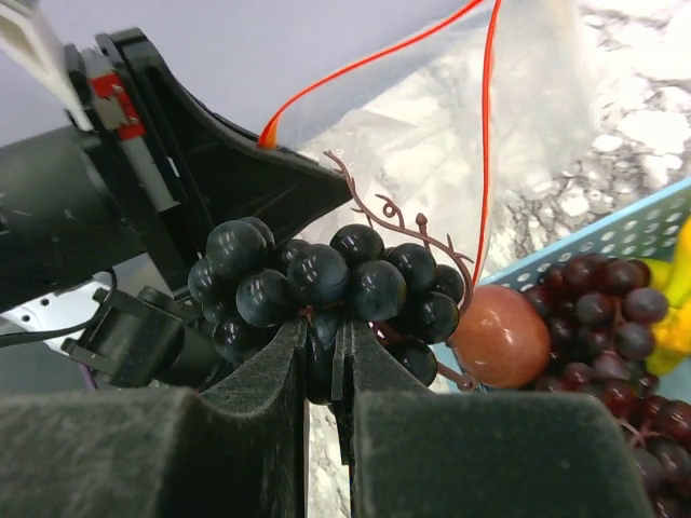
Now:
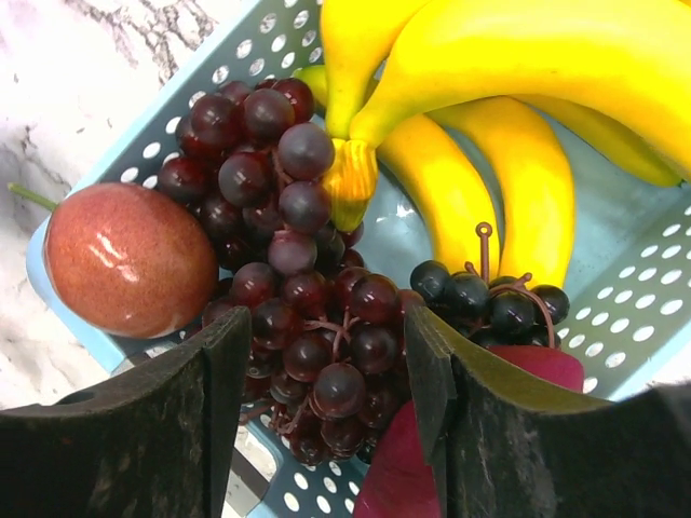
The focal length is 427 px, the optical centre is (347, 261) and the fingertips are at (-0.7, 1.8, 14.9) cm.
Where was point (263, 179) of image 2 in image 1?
[610, 313]
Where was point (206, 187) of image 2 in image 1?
[552, 310]
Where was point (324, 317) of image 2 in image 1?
[626, 420]
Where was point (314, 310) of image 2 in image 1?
[624, 409]
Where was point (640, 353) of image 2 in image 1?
out of view
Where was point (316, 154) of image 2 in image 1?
[656, 308]
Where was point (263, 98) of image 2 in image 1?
[624, 266]
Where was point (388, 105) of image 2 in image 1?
out of view
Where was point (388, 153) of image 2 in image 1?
out of view
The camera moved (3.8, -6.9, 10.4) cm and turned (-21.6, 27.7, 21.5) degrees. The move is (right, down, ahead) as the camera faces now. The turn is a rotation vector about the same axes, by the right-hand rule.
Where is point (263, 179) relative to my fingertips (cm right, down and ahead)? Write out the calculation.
Same point in image 1: (610, 313)
Lens distortion: small
With the camera's turn undone = (610, 313) rotated by (21.6, -27.7, -21.5) degrees = (357, 99)
Disparity in x = 357 - 263 = 94 px
Pixels from centre = 357 - 347 = 10 px
Depth = (focal length * move right - pixels from centre * move ahead) / disparity = (427 * 3.8 - 10 * 10.4) / 94 = (1622.6 - 104) / 94 = 1518.6 / 94 = 16.2 cm
Right of the camera = (x - centre x) * depth / focal length = (263 - 347) * 16.2 / 427 = -3.2 cm
Down from the camera = (y - centre y) * depth / focal length = (179 - 261) * 16.2 / 427 = -3.1 cm
From the fingertips = (right, down, depth) - fingertips = (-3.2, -3.1, 16.2) - (-0.7, 1.8, 14.9) = (-2.5, -4.9, 1.3) cm
Would closing now pinch that exact spot? no
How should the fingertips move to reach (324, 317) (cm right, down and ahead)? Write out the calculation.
Same point in image 1: (626, 420)
Lens distortion: small
With the camera's turn undone = (626, 420) rotated by (21.6, -27.7, -21.5) degrees = (389, 185)
Disparity in y = 185 - 317 = -132 px
Pixels from centre = 185 - 261 = -76 px
Depth = (focal length * move down - pixels from centre * move ahead) / disparity = (427 * (-6.9) - (-76) * 10.4) / (-132) = (-2946.3 - (-790.4)) / (-132) = -2155.9 / (-132) = 16.3 cm
Right of the camera = (x - centre x) * depth / focal length = (324 - 347) * 16.3 / 427 = -0.9 cm
Down from the camera = (y - centre y) * depth / focal length = (317 - 261) * 16.3 / 427 = 2.1 cm
From the fingertips = (right, down, depth) - fingertips = (-0.9, 2.1, 16.3) - (-0.7, 1.8, 14.9) = (-0.2, 0.3, 1.4) cm
Would closing now pinch that exact spot? maybe
